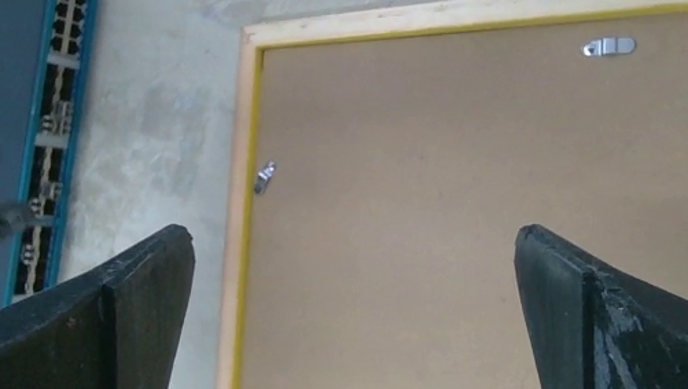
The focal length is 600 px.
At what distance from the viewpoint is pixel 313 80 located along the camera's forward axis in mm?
380

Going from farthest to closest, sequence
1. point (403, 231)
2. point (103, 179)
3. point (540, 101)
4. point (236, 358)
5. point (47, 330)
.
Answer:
1. point (103, 179)
2. point (236, 358)
3. point (403, 231)
4. point (540, 101)
5. point (47, 330)

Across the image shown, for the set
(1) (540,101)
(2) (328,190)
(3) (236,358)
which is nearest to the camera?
(1) (540,101)

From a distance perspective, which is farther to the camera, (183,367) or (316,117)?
(183,367)

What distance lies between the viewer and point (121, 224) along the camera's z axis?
0.477m

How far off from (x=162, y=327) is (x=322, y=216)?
0.246 m

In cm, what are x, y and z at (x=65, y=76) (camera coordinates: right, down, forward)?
(-23.2, -9.8, 49.8)

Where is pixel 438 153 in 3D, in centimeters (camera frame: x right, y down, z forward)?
(5.3, -2.3, 33.1)

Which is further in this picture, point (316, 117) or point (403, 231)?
point (316, 117)

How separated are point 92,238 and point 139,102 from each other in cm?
12.0

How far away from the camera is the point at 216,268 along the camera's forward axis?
420 mm

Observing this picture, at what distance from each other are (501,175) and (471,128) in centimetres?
3.1

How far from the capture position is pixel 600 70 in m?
0.286

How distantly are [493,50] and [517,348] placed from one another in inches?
6.15

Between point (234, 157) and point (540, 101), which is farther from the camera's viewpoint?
point (234, 157)

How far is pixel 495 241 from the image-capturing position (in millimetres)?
309

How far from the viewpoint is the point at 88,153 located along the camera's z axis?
505 millimetres

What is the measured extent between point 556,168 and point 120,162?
0.342 m

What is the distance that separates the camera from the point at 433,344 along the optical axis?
0.327 meters

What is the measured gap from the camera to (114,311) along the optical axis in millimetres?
103

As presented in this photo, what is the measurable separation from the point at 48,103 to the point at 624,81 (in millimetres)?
431

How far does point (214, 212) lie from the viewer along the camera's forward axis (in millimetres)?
423

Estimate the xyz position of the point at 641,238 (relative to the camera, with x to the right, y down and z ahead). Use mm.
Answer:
(139, 20, 273)
